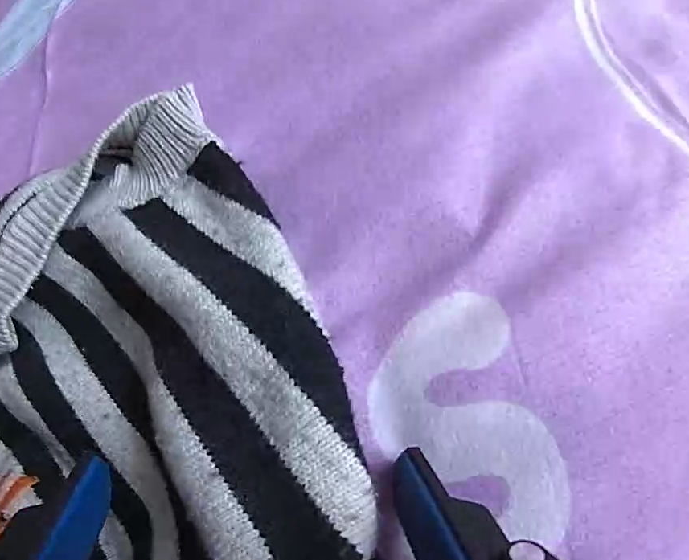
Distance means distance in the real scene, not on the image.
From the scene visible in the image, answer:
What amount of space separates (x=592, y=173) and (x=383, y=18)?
0.099m

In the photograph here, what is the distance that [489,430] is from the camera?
0.108 meters

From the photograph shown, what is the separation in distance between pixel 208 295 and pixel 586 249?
100 millimetres

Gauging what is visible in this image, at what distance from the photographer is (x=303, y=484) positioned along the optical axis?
0.102 m

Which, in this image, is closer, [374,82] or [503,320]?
[503,320]

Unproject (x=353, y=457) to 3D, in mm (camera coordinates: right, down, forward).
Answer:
(3, 40, 106)

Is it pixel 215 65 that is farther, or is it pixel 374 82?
pixel 215 65

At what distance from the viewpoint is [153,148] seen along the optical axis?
0.515 feet

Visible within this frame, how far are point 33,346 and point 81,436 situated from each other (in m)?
0.040

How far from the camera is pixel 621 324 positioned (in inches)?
4.22

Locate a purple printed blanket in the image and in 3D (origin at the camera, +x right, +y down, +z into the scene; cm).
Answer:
(422, 47), at (3.0, -8.1, 15.9)

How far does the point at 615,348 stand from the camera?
0.347 ft

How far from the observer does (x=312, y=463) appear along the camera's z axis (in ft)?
0.343

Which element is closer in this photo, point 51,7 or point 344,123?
point 344,123

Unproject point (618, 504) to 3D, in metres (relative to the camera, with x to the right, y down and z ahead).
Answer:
(0.065, 0.048, 0.092)

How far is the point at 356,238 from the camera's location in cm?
13.9

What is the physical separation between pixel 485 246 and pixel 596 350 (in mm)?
39

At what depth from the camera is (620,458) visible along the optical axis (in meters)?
0.096
